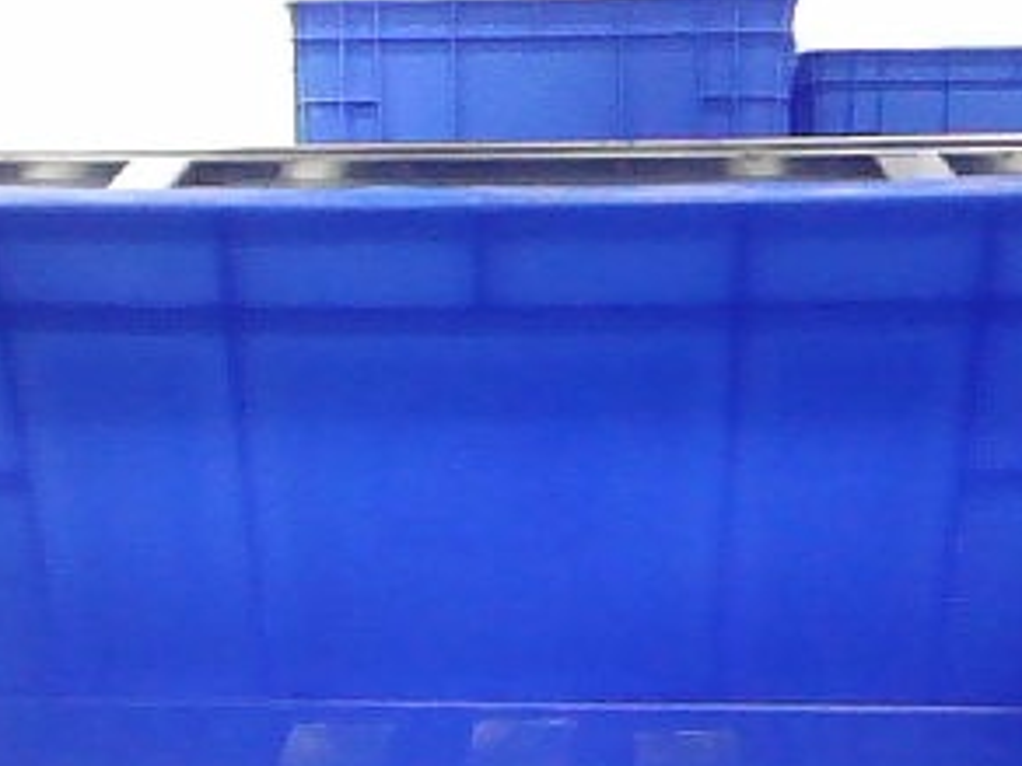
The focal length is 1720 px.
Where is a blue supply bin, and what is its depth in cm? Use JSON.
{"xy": [509, 68], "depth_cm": 144.4}
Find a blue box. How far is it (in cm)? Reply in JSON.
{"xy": [852, 92], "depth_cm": 173.2}
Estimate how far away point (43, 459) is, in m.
0.50
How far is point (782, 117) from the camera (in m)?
1.45
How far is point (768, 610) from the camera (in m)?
0.51
